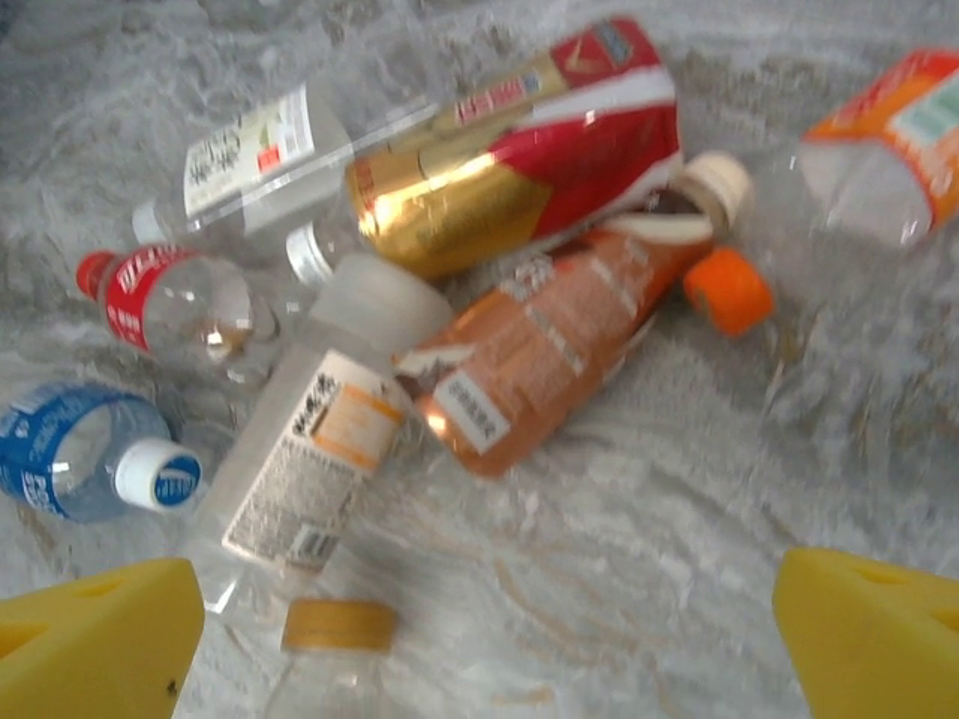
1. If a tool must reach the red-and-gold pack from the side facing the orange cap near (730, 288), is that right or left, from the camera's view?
Right.
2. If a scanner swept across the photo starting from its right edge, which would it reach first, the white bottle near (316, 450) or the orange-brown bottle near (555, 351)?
The orange-brown bottle.
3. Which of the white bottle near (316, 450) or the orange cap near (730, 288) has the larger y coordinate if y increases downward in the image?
The white bottle.
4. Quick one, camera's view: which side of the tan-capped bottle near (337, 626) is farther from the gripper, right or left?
Left.
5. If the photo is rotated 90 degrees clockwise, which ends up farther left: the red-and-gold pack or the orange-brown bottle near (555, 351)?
The orange-brown bottle.
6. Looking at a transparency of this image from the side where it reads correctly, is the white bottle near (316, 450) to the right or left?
Left.
